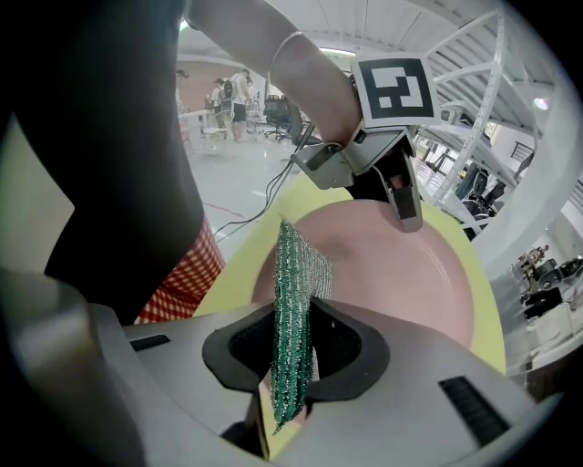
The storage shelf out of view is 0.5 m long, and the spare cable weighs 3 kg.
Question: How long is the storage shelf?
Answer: 0.5 m

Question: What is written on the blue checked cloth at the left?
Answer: The checked cloth is red and white, with no visible writing.

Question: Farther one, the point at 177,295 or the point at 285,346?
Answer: the point at 177,295

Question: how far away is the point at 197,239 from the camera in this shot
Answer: ~19.7 centimeters

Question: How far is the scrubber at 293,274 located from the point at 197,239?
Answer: ~19.4 centimeters

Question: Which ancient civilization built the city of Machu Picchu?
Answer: The Inca civilization built Machu Picchu.

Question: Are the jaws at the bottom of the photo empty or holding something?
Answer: Holding something

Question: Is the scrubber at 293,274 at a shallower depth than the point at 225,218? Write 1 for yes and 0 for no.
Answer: 1

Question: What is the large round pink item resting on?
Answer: A yellow surface

